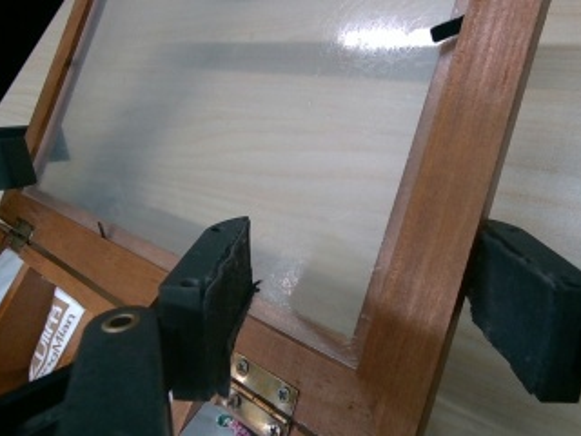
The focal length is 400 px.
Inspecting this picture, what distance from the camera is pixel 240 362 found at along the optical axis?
0.331 feet

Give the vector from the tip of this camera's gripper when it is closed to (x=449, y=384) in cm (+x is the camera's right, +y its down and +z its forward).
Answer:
(3.6, 5.1, 2.0)

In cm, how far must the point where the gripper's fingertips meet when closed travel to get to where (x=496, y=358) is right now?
6.7

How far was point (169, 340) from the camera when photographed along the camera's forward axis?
0.070 meters

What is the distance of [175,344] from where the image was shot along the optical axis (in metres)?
0.070

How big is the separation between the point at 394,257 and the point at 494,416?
0.263ft

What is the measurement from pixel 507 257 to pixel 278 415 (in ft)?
0.235

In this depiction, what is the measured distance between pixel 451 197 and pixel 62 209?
203mm

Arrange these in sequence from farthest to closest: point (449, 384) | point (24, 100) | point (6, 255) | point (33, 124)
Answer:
point (24, 100) > point (33, 124) > point (6, 255) > point (449, 384)

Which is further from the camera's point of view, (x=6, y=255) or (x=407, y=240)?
(x=6, y=255)

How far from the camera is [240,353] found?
10.2 cm

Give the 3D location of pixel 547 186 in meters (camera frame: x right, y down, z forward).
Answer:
(0.094, -0.012, 0.136)

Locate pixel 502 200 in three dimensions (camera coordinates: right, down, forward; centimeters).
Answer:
(8.0, -0.7, 14.3)

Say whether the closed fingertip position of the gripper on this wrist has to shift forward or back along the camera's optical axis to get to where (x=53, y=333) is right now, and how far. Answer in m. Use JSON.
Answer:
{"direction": "forward", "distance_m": 0.083}

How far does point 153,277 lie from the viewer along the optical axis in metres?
0.148

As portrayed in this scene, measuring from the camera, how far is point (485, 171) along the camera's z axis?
7.5 centimetres

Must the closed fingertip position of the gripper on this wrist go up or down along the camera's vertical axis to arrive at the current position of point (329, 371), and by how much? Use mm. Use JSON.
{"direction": "down", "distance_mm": 29}

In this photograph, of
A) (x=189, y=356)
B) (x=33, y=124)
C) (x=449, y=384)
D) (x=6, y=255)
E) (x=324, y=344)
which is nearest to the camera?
(x=189, y=356)

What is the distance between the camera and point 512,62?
0.078 meters

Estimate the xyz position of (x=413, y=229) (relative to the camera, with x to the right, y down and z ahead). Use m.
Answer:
(0.026, 0.002, 0.082)

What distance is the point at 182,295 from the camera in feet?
0.224

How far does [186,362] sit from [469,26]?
0.297ft

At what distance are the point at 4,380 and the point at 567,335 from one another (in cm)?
23.2

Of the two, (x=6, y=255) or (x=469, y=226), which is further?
(x=6, y=255)

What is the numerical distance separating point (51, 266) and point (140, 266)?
0.195ft

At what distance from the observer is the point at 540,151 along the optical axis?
0.465 ft
